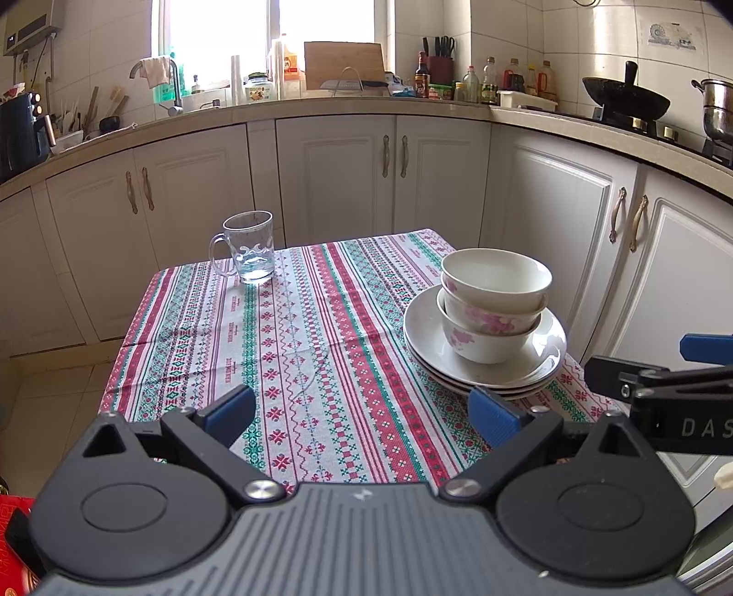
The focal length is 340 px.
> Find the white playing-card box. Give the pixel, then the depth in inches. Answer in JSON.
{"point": null, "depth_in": null}
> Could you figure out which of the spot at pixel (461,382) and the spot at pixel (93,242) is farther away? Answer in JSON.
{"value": "spot at pixel (93,242)"}
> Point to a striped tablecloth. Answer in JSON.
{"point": [311, 330]}
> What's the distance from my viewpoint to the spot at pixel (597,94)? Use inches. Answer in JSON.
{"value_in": 27.8}
